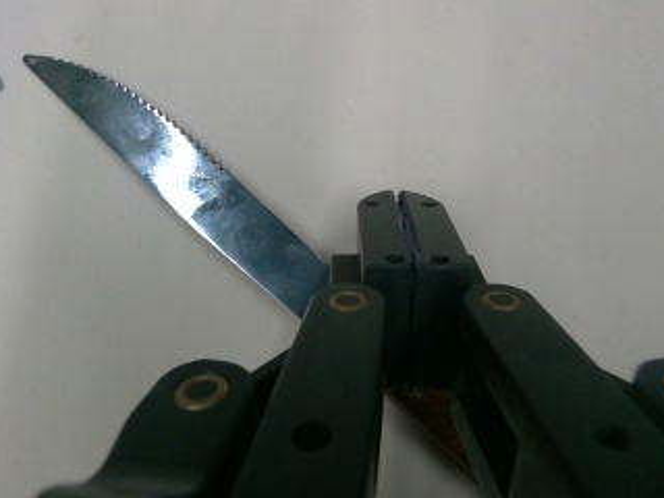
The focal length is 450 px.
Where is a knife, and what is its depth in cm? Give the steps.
Location: (179, 173)
Edge pixels: (159, 191), (198, 148)
Apparent size = √((198 − 159)² + (191 − 148)²) = 58 px
Physical size ≈ 1.4 cm
Depth = focal length × physical size / apparent size = 450 × 1.4 / 58 = 10.9 cm
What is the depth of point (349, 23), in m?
0.12
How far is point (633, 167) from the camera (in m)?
0.12
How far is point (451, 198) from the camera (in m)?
0.11
